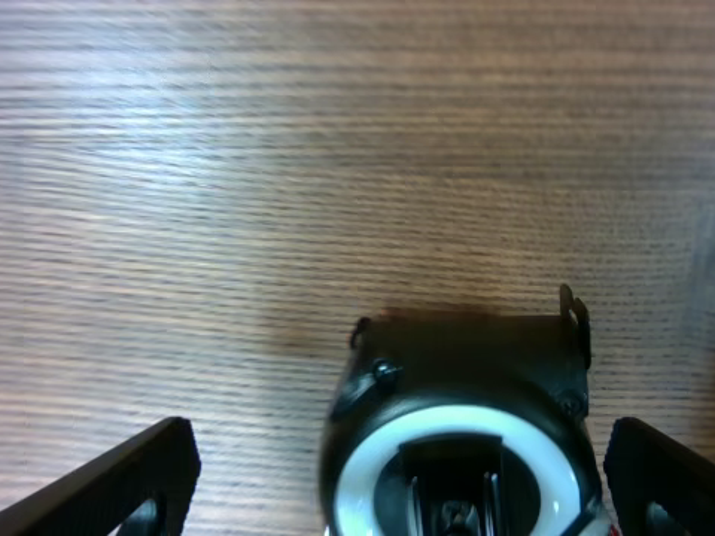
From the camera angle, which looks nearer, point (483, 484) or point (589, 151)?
point (483, 484)

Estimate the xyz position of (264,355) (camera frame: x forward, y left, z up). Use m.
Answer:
(0.125, 0.023, -0.022)

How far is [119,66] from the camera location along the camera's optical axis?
11.5 centimetres

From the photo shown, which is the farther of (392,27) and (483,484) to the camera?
(392,27)

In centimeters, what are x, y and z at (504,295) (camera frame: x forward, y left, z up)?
(11.7, -3.6, -0.7)

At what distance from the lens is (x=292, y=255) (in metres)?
0.119

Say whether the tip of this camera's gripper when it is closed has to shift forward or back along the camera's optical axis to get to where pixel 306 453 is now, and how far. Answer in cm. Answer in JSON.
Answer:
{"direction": "forward", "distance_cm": 3.4}

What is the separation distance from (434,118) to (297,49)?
34mm

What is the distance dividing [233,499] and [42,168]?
0.095 metres

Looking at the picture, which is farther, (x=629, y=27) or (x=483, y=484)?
(x=629, y=27)

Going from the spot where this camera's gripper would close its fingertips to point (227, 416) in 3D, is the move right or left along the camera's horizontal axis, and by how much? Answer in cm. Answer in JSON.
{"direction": "left", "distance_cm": 4.2}

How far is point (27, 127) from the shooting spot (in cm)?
11.9

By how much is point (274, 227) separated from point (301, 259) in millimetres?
10

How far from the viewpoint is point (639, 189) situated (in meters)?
0.109

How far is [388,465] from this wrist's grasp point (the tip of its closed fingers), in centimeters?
1.0

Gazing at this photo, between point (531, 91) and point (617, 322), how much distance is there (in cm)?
6.0

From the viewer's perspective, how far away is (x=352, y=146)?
0.113 meters

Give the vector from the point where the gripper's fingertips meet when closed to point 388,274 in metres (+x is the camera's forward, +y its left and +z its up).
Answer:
(0.024, 0.001, 0.032)

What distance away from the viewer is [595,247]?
113 millimetres

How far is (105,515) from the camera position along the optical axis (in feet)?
0.235

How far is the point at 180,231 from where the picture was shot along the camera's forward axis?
0.121 metres

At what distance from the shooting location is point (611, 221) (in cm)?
11.1

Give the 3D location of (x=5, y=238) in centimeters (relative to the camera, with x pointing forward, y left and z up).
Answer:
(12.5, 8.4, 0.7)

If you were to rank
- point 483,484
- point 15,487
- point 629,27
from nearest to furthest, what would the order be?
point 483,484, point 629,27, point 15,487

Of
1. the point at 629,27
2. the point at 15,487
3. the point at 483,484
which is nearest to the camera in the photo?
the point at 483,484

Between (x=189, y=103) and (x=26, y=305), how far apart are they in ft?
0.215

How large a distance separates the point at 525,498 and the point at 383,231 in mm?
64
